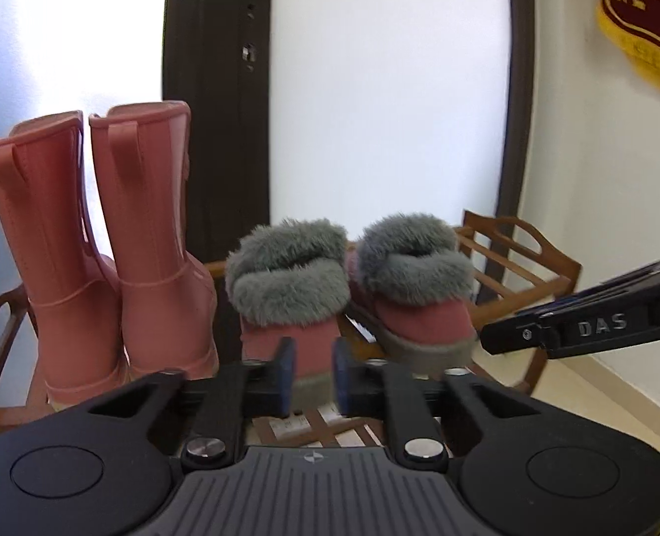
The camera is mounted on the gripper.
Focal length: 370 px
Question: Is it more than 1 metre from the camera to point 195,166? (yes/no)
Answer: No.

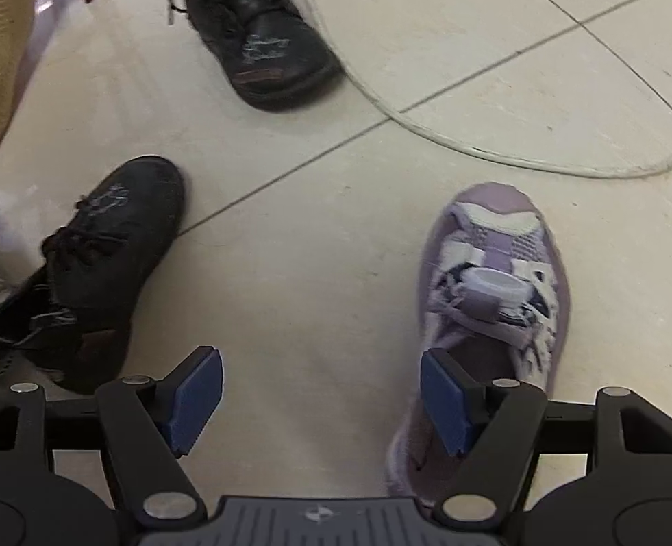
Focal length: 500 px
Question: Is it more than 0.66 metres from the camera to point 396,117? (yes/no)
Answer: No.

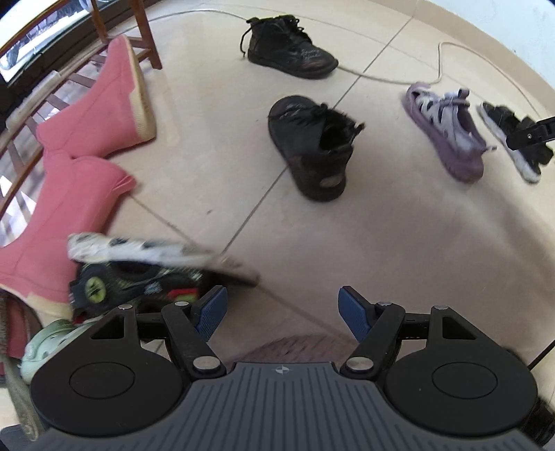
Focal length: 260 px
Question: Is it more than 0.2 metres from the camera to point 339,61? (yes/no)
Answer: Yes.

